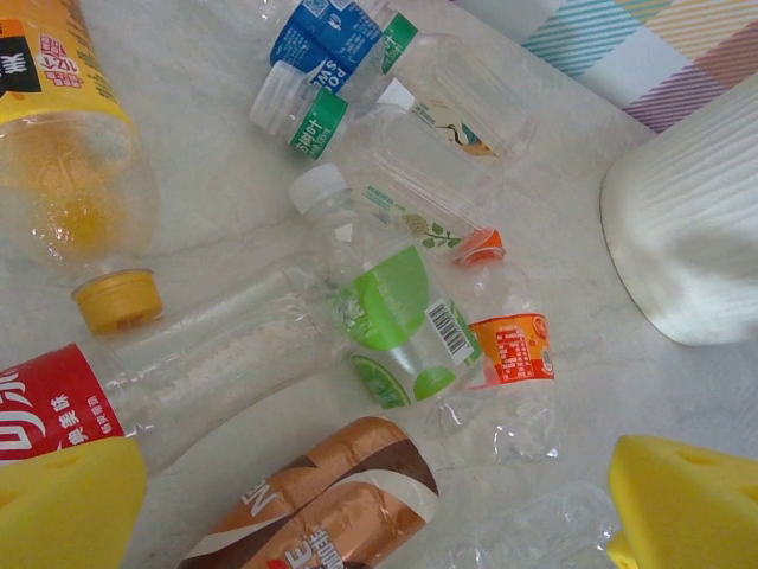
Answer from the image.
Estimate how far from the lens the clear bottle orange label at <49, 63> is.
7.2 inches

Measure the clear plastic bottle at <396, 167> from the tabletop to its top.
2.2 inches

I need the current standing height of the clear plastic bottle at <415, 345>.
2.3 inches

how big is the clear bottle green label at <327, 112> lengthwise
1.4 inches

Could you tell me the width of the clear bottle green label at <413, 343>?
2.5 inches

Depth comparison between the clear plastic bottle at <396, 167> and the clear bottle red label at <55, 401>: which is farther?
the clear plastic bottle

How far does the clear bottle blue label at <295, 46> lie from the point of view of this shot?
10.8 inches

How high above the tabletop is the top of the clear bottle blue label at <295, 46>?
1.9 inches

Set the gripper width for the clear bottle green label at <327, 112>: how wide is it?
0.7 inches

